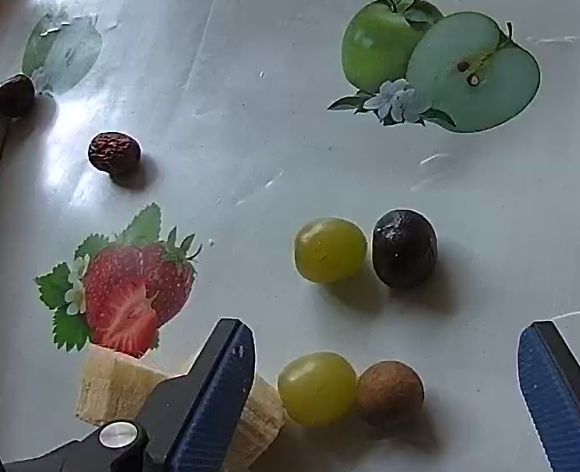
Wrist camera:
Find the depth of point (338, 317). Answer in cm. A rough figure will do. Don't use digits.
nineteen centimetres

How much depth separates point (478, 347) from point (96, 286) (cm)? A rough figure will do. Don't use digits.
seven centimetres

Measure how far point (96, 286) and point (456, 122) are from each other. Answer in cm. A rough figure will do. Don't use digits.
eighteen centimetres

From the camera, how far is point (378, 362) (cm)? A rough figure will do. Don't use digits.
sixteen centimetres

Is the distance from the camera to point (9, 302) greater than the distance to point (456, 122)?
yes

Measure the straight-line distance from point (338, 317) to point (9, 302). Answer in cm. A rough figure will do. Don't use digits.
eighteen centimetres

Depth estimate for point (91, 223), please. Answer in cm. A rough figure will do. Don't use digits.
twenty-six centimetres

